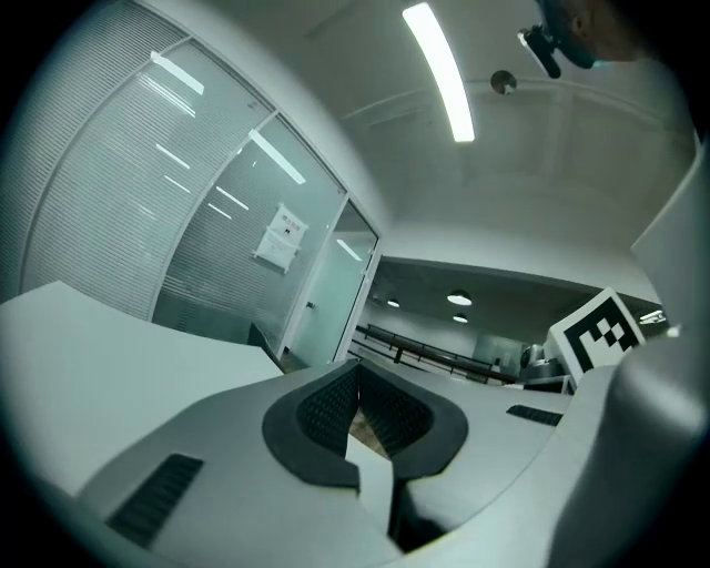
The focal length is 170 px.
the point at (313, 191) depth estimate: 1.477 meters
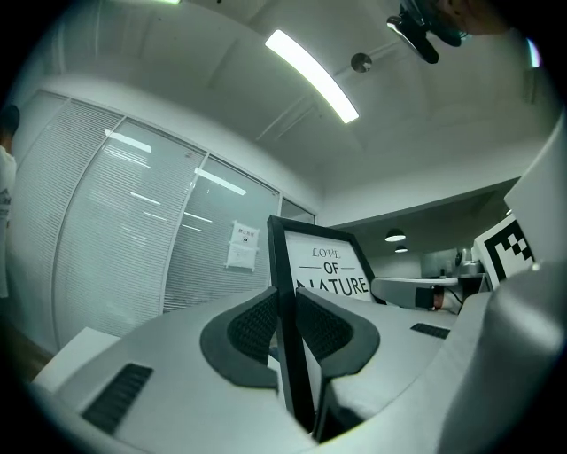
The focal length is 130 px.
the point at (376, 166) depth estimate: 2.037 meters
